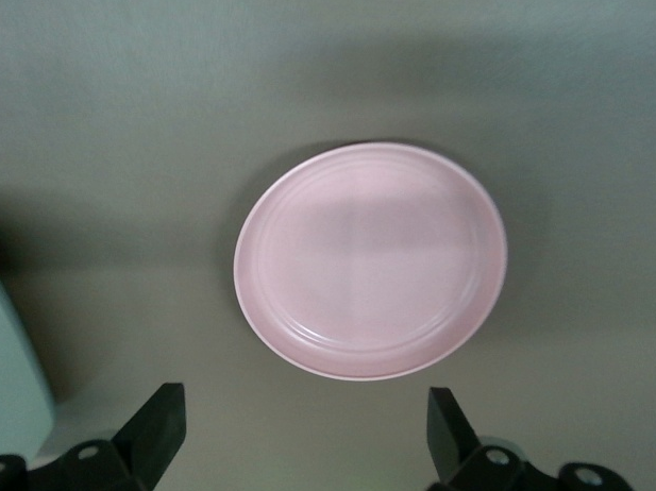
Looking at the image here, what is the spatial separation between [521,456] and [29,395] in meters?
0.467

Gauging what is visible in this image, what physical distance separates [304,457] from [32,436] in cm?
24.0

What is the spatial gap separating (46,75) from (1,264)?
5.82 inches

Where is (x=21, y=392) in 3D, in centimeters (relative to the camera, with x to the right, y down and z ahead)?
(-23.2, 11.2, 31.1)

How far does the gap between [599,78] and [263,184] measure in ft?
0.770

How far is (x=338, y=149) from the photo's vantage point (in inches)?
10.51

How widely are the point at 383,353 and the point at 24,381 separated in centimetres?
28.3

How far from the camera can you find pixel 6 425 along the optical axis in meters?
0.295

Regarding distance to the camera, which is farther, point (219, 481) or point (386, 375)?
point (219, 481)

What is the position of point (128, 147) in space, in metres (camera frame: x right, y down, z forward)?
(-0.133, -0.065, 0.276)

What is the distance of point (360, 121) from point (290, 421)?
0.285 m

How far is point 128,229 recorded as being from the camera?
30.1 cm

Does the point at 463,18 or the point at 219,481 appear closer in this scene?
the point at 463,18

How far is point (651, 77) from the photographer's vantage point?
0.269m

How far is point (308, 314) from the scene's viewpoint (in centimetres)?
33.5

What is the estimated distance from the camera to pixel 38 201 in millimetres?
289

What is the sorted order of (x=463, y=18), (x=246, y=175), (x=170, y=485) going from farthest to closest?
(x=170, y=485) → (x=246, y=175) → (x=463, y=18)

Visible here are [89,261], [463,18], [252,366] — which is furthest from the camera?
[252,366]

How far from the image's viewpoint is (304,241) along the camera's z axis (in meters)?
0.308

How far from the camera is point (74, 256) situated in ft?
1.012

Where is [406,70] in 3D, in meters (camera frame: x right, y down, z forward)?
(0.050, -0.111, 0.262)

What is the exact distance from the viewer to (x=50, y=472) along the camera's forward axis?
10.5 centimetres
